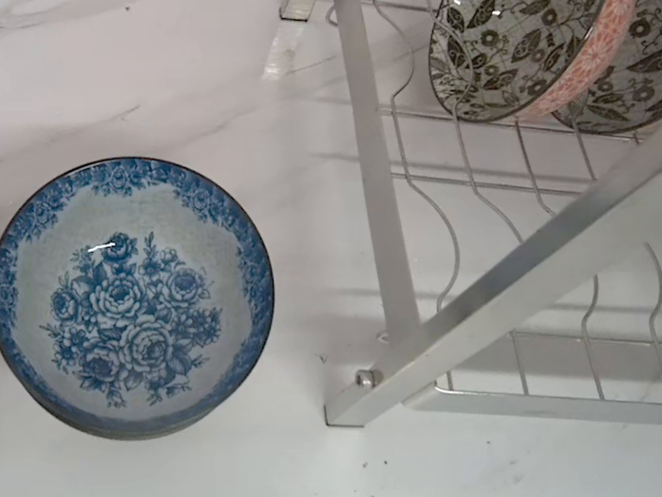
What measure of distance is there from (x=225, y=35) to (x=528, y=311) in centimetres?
28.5

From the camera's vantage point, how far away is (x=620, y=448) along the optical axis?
395 mm

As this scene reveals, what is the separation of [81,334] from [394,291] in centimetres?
14.6

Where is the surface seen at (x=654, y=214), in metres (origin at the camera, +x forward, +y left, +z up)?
(0.182, -0.073, 0.008)

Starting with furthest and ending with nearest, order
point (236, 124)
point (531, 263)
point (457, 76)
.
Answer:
point (457, 76) > point (236, 124) > point (531, 263)

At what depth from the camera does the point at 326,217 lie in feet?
1.29

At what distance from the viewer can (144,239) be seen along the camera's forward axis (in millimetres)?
303

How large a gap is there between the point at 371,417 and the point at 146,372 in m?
0.11

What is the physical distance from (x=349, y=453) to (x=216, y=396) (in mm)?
112

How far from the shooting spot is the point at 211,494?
30.3 cm

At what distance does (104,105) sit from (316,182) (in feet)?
0.45

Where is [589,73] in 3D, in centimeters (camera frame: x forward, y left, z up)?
(36.3, -12.0, 8.2)

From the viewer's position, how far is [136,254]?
0.30m

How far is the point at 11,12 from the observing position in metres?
0.38

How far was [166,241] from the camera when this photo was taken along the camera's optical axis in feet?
1.00

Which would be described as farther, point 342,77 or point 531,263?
point 342,77

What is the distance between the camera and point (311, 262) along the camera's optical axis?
377 millimetres

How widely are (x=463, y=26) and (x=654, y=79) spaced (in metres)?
0.11

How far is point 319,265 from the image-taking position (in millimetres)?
378

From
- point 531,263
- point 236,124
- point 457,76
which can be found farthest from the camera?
point 457,76

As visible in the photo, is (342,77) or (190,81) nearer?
(190,81)

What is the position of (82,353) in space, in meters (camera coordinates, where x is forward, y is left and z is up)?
(0.275, 0.112, -0.045)

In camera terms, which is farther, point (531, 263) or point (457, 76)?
point (457, 76)
